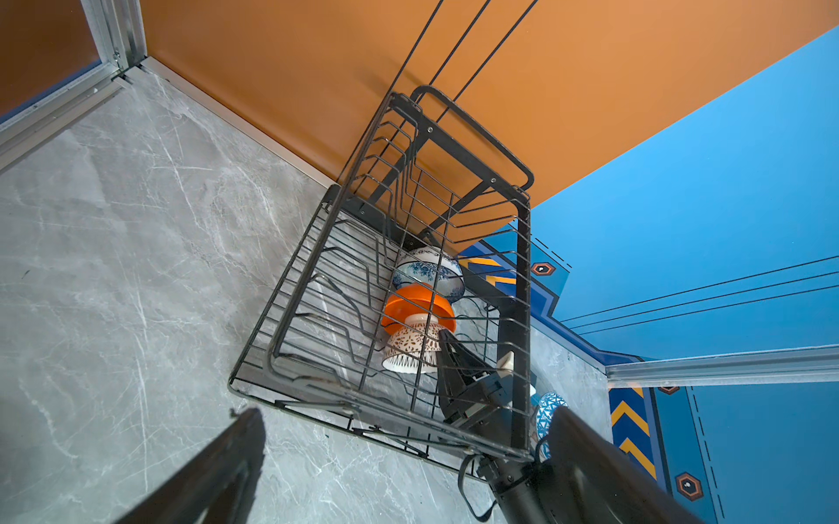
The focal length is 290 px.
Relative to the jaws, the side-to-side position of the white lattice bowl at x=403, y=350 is 0.003 m left.
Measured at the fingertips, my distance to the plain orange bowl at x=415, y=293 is 0.330 m.
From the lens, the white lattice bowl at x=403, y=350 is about 0.376 m away.
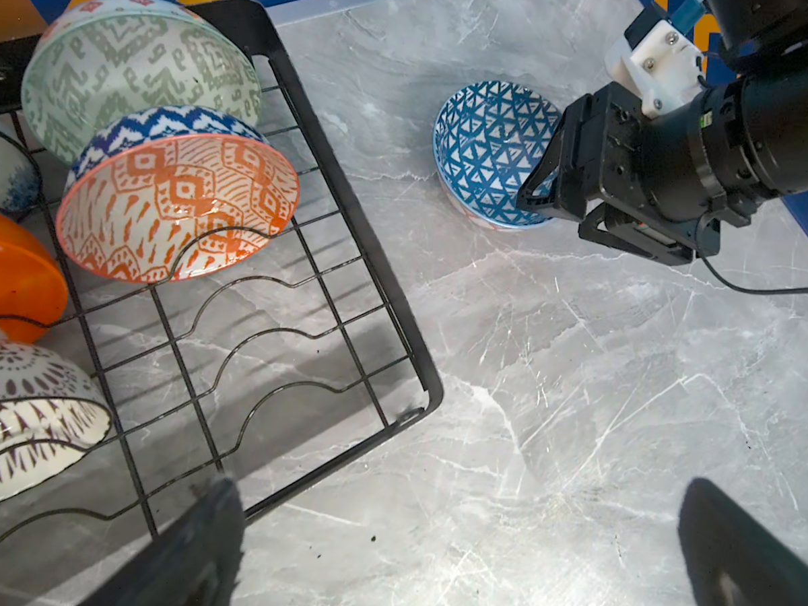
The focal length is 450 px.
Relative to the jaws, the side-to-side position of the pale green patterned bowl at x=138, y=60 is 0.163 m left.
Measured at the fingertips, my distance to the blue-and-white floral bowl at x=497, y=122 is 0.312 m.
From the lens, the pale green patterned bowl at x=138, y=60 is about 0.230 m away.
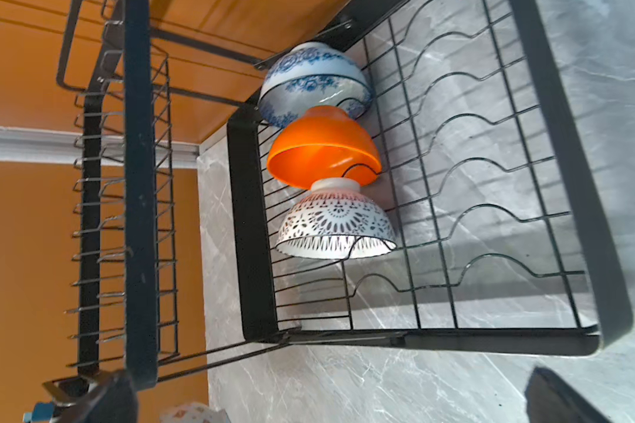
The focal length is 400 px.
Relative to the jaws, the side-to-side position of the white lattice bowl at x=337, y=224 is 0.010 m right.
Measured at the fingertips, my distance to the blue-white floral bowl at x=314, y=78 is 0.310 m.
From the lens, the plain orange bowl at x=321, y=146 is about 0.389 m away.
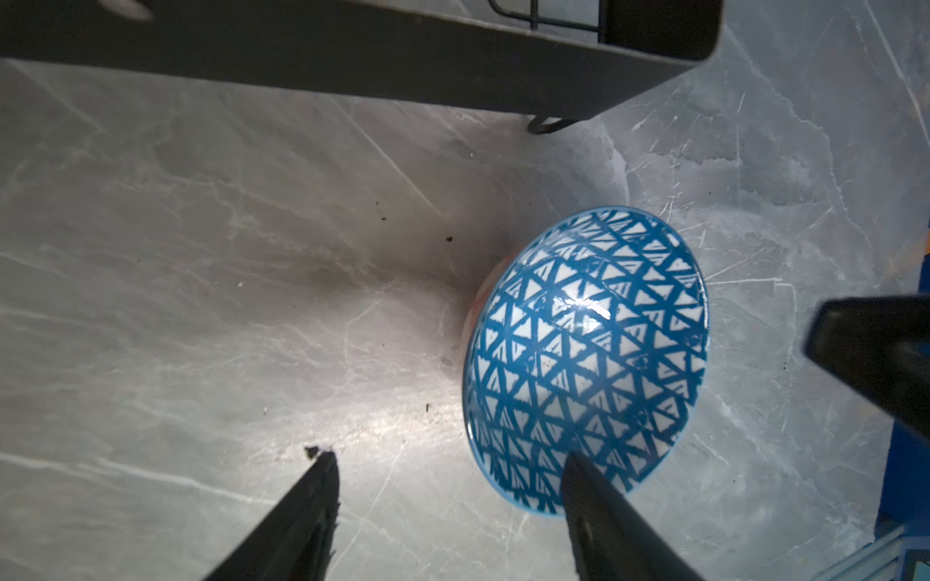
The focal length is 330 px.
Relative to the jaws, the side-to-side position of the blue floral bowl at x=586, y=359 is 0.071 m right.
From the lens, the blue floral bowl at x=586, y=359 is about 0.168 m away.
